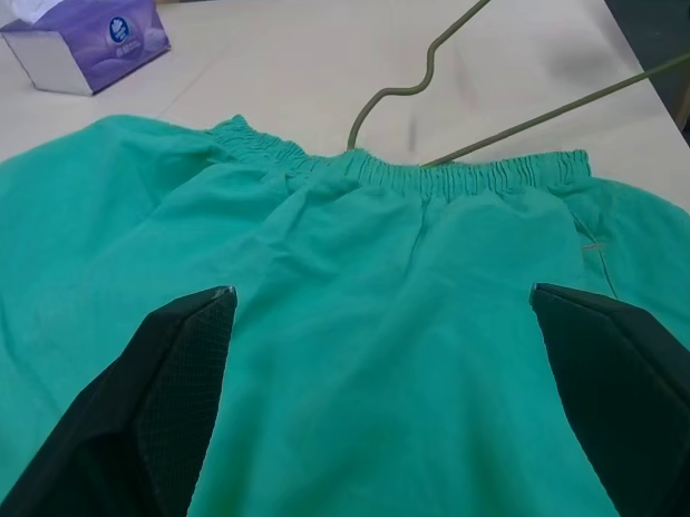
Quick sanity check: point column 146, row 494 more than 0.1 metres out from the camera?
No
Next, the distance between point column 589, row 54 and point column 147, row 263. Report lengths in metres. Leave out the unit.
0.367
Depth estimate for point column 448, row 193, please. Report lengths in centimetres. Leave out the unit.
23.2
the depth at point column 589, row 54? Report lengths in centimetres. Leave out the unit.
35.3
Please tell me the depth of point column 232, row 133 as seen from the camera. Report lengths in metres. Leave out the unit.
0.293
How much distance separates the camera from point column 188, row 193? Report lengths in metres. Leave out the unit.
0.250
